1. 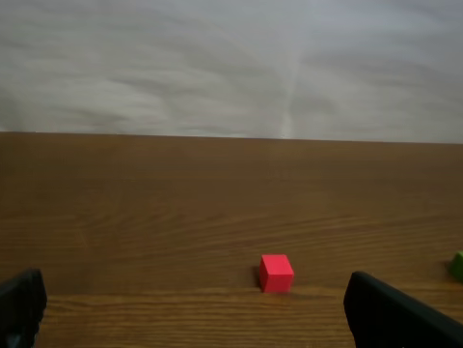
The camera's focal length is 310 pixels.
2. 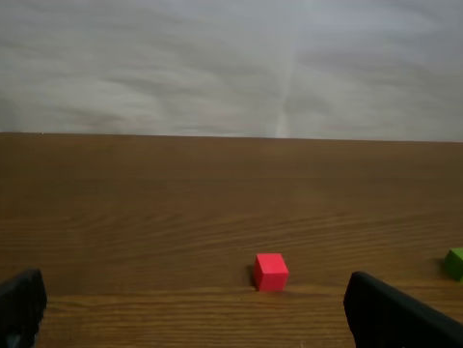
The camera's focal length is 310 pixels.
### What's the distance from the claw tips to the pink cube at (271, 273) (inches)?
Approximately 9.1 in.

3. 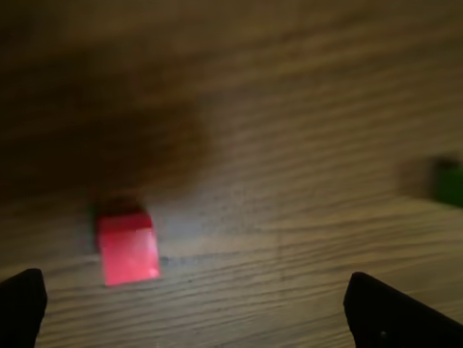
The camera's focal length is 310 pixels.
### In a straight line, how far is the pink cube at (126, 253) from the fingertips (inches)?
Approximately 2.4 in.

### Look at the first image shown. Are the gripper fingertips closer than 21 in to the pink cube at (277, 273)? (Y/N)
Y.

